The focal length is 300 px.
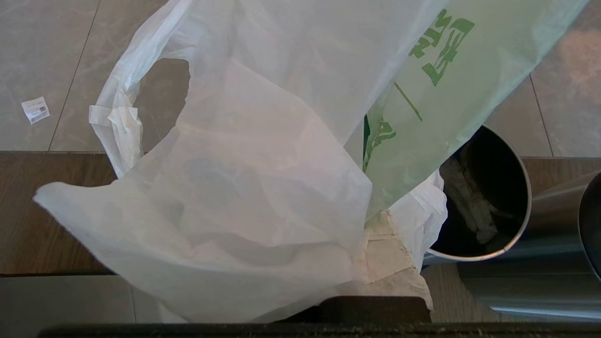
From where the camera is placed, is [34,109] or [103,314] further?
[34,109]

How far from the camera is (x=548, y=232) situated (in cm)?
41.3

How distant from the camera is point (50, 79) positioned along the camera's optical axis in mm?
809

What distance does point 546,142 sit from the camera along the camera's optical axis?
73.1 cm

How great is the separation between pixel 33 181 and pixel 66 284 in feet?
1.549

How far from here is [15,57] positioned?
0.838 m

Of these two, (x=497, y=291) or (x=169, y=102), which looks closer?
(x=497, y=291)

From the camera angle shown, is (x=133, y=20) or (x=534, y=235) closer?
(x=534, y=235)

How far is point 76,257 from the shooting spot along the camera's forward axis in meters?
0.646

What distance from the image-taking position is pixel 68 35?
86.2 cm

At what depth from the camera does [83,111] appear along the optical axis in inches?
30.35

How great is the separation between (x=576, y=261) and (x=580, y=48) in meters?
0.778

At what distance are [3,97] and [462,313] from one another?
1228 mm

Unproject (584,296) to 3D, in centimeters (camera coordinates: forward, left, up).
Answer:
(39.5, -37.4, -16.6)

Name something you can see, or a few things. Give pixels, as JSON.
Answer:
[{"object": "trash bag", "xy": [254, 188]}]

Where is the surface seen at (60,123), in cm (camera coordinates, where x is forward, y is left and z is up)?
(76.0, 61.4, 12.1)

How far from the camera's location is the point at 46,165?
72.0 cm

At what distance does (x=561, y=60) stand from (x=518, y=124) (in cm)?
27.5
